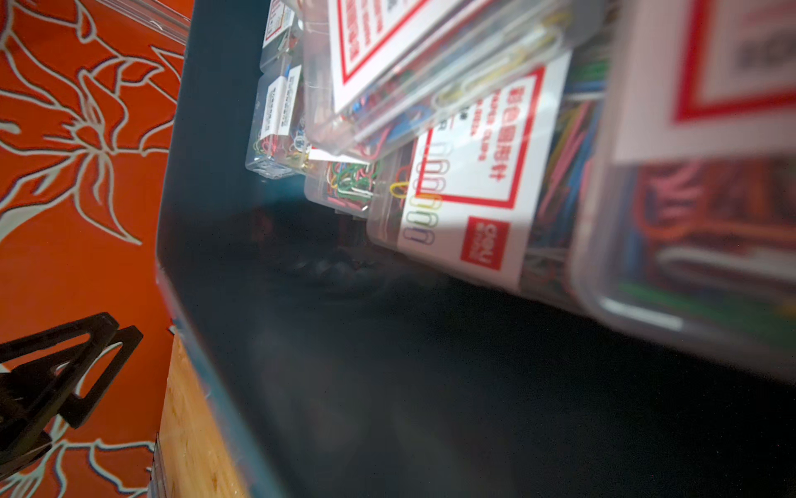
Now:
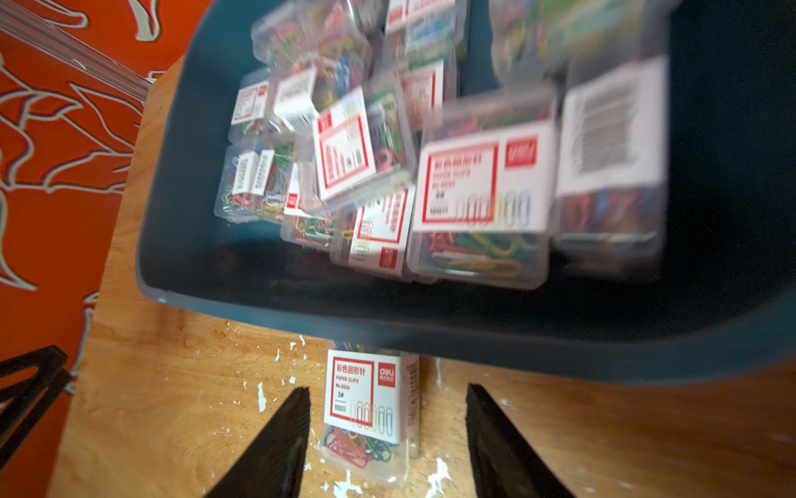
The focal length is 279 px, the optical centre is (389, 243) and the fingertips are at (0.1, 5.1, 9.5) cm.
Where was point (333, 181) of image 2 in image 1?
[359, 63]
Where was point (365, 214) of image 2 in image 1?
[432, 145]
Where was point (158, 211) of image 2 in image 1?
[179, 161]
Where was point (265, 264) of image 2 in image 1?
[312, 235]
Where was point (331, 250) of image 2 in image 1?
[371, 219]
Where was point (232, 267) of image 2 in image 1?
[270, 237]
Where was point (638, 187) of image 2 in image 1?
out of view
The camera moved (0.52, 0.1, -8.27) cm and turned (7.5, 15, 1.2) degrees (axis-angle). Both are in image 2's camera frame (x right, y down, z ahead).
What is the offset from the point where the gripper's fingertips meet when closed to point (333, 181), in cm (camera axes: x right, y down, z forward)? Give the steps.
In image 1: (359, 63)
Lens distortion: small
With the camera's turn undone = (359, 63) rotated by (-7.5, -15, -1.2) degrees = (283, 103)
Shift in y = 103 - 181 = -78 px
Pixels from centre = 103 - 243 = -140 px
Depth = (focal length * move down - pixels from centre * move ahead) / shift = (279 * 0.1 - (-140) * (-8.27)) / (-78) = (27.9 - 1157.8) / (-78) = -1129.9 / (-78) = 14.5 cm
Right of the camera ~ -2.9 cm
Down from the camera ~ -3.0 cm
From the fingertips = (right, down, depth) - fingertips = (-2.9, -3.0, 14.5) - (0.1, 5.1, 9.5) = (-3.0, -8.1, 5.0) cm
Between the fingers? no
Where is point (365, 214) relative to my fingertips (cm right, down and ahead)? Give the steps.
In image 1: (432, 145)
Lens distortion: small
With the camera's turn undone = (432, 145) rotated by (-7.5, -15, -1.2) degrees = (357, 185)
Shift in y = 185 - 214 = -29 px
Pixels from centre = 185 - 243 = -58 px
Depth = (focal length * move down - pixels from centre * move ahead) / shift = (279 * 0.1 - (-58) * (-8.27)) / (-29) = (27.9 - 479.66) / (-29) = -451.76 / (-29) = 15.6 cm
Right of the camera = (x - centre x) * depth / focal length = (365 - 389) * 15.6 / 279 = -1.3 cm
Down from the camera = (y - centre y) * depth / focal length = (214 - 243) * 15.6 / 279 = -1.6 cm
From the fingertips = (right, down, depth) - fingertips = (-1.3, -1.6, 15.6) - (0.1, 5.1, 9.5) = (-1.4, -6.7, 6.1) cm
Between the fingers? no
